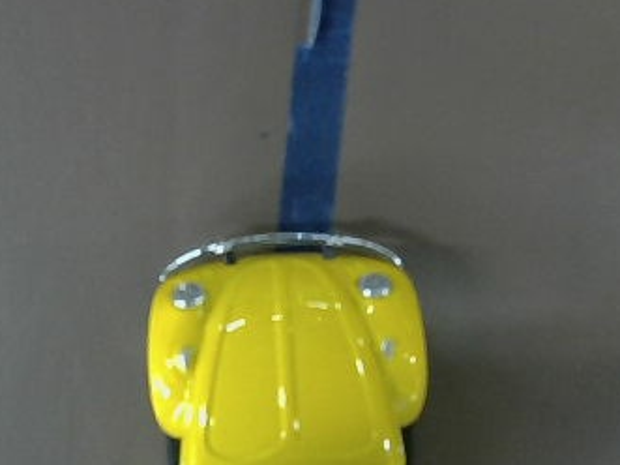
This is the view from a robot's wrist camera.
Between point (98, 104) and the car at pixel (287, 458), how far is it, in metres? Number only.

0.069

